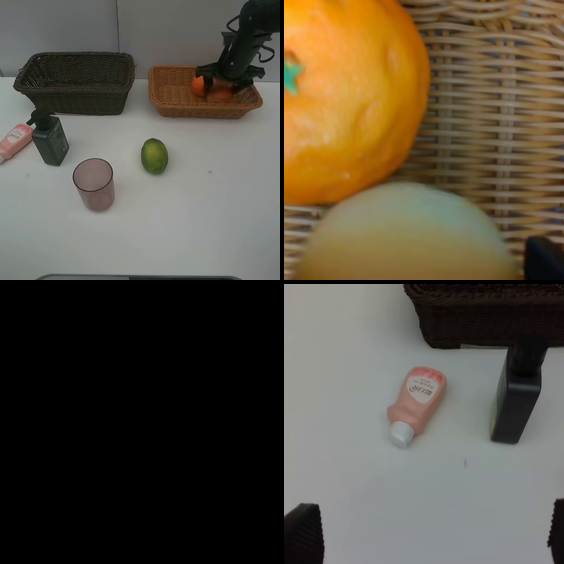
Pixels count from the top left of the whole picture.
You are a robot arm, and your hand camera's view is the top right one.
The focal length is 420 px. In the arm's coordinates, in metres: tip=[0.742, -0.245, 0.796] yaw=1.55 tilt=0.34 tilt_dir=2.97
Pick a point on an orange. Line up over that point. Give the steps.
Orange: at (301, 90)
Spot straight below the gripper: (389, 226)
Offset right in the picture ≈ -0.025 m
Offset up in the picture ≈ 0.048 m
Picture right, in the arm's axes = (cos(yaw), sin(yaw)) = (cos(1.55), sin(1.55)) = (0.021, 1.000)
Picture up, in the arm's axes = (-sin(yaw), cos(yaw)) = (-1.000, 0.021)
Move = offset right * picture right + offset up * picture up = -0.025 * (0.021, 1.000) + 0.048 * (-1.000, 0.021) = (-0.049, -0.024) m
Goal = tip + move = (0.742, -0.245) + (-0.049, -0.024) = (0.693, -0.269) m
Distance to move = sqrt((-0.049)^2 + (-0.024)^2) = 0.055 m
Lined up to begin with (within 0.02 m)? 0.055 >= 0.02, so no
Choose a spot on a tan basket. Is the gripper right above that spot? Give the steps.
Tan basket: at (495, 112)
Spot straight below the gripper: (389, 226)
Offset right in the picture ≈ 0.043 m
Offset up in the picture ≈ 0.046 m
Picture right, in the arm's axes = (cos(yaw), sin(yaw)) = (cos(1.55), sin(1.55)) = (0.021, 1.000)
Picture up, in the arm's axes = (-sin(yaw), cos(yaw)) = (-1.000, 0.021)
Move = offset right * picture right + offset up * picture up = 0.043 * (0.021, 1.000) + 0.046 * (-1.000, 0.021) = (-0.045, 0.044) m
Goal = tip + move = (0.742, -0.245) + (-0.045, 0.044) = (0.697, -0.201) m
Distance to move = sqrt((-0.045)^2 + 0.044^2) = 0.063 m
Lined up (within 0.02 m)? 0.063 >= 0.02, so no
